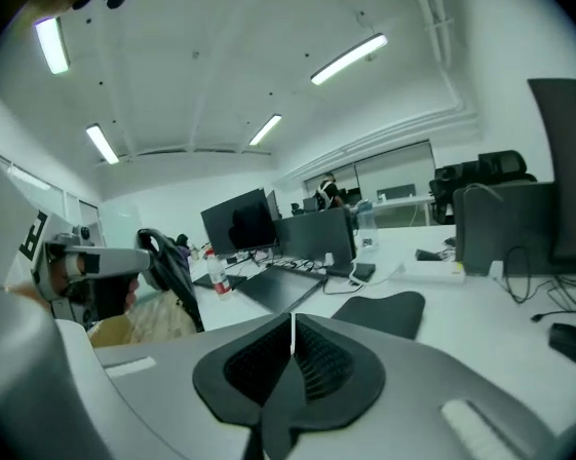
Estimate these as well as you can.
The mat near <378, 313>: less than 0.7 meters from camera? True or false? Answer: True
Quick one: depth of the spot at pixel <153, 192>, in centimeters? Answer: 302.9 centimeters
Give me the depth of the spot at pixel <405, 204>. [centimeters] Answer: 220.7 centimeters
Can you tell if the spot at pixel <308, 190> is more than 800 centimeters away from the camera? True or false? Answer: False
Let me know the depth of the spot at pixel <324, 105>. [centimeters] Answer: 306.3 centimeters
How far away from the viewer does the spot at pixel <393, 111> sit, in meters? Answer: 2.156 meters
